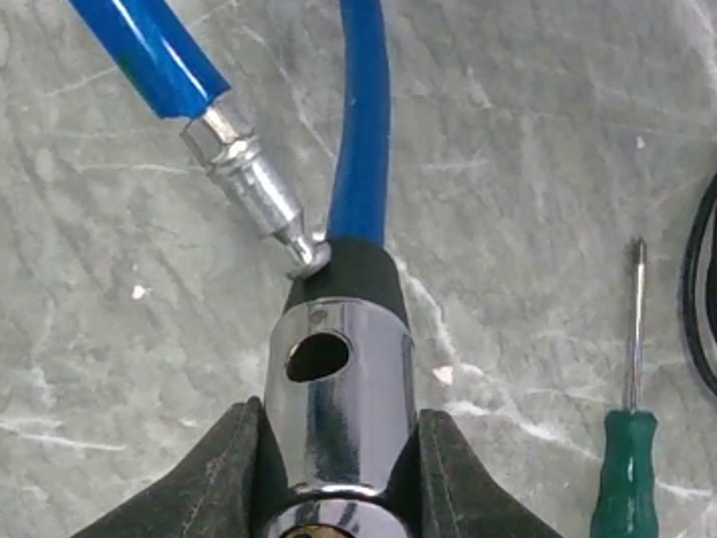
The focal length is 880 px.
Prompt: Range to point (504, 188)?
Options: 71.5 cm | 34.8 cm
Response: 34.8 cm

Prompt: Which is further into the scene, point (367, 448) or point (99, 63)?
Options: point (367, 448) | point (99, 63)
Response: point (99, 63)

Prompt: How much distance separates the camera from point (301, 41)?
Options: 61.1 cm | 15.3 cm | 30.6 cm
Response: 30.6 cm

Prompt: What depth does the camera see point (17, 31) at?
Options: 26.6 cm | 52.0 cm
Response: 26.6 cm

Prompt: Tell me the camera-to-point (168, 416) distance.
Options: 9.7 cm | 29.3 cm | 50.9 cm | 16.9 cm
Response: 29.3 cm

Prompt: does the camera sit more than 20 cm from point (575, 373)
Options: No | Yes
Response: Yes

